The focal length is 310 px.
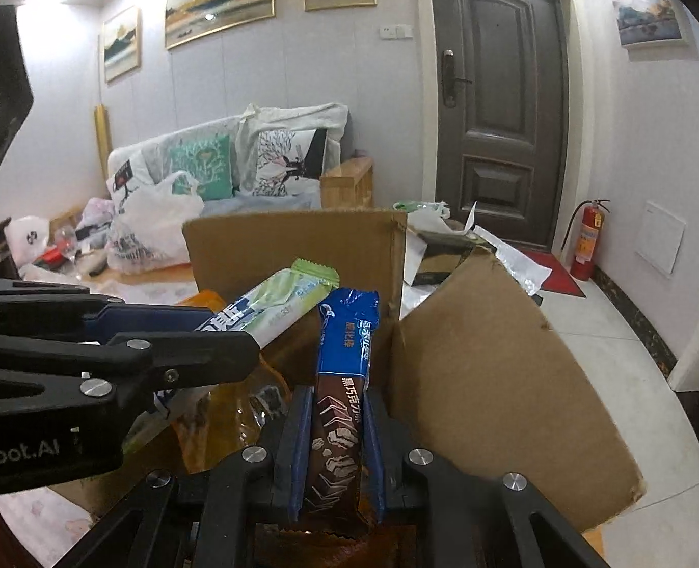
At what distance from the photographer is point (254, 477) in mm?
66

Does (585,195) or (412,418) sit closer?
(412,418)

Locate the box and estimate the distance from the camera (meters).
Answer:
(485, 368), 0.116 meters

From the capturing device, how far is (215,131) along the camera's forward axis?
1565mm

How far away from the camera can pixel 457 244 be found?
38.2 cm

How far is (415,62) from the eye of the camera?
1388 millimetres

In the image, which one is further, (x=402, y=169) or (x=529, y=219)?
(x=529, y=219)

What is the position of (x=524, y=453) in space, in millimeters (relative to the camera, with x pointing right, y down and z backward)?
(57, 52, -78)

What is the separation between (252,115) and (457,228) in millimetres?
1591

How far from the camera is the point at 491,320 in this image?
0.128 m

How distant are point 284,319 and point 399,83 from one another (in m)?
1.773

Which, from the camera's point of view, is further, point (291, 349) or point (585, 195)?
point (585, 195)

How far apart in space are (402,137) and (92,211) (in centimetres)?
198.3

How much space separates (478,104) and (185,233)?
2026 mm

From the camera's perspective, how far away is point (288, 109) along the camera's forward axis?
5.048 ft

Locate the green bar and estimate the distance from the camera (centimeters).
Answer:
(283, 301), 13.2 centimeters

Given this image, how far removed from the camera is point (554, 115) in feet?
4.963

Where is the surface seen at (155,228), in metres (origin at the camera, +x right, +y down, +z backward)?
(-0.351, -0.111, -0.490)

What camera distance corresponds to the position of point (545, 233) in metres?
1.904

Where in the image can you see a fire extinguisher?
(587, 241)
